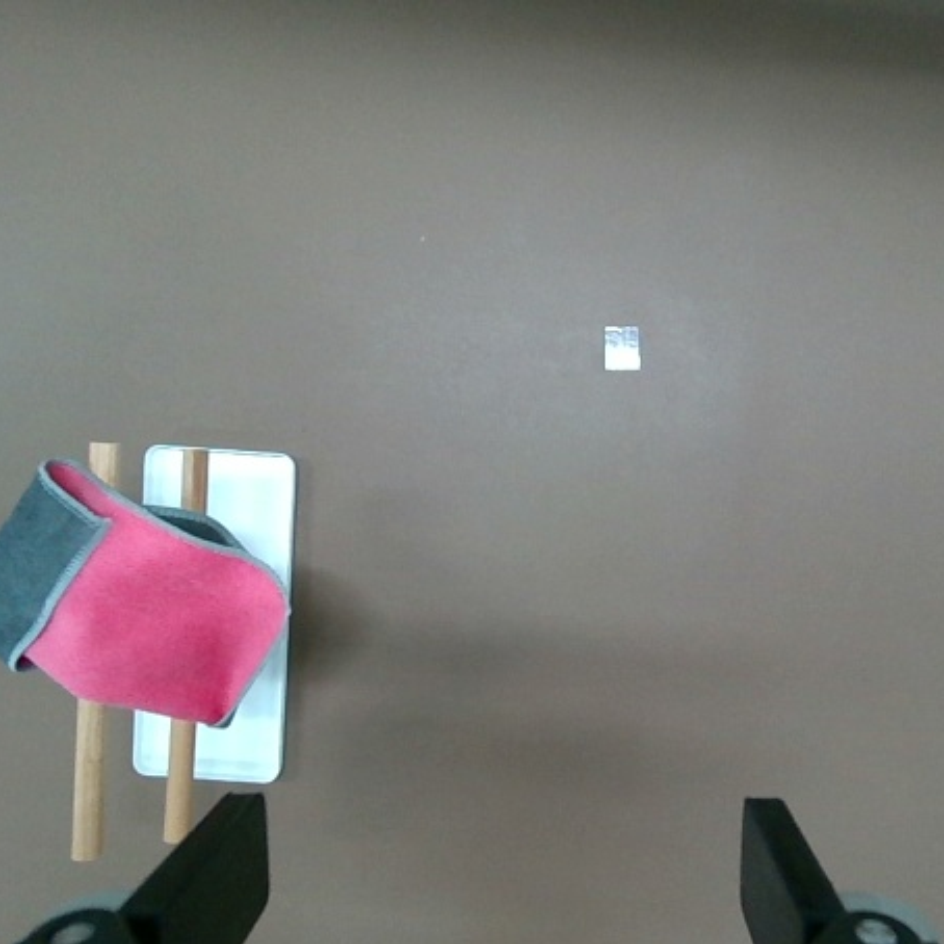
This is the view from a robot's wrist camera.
(1) Could you tell me how far to the left or right the cloth at (140,604) is from the fingers?
A) left 21.0 cm
B) right 21.0 cm
Solution: A
(2) distance camera the cloth at (140,604)
A) 24.4 cm
B) 42.1 cm
Solution: B
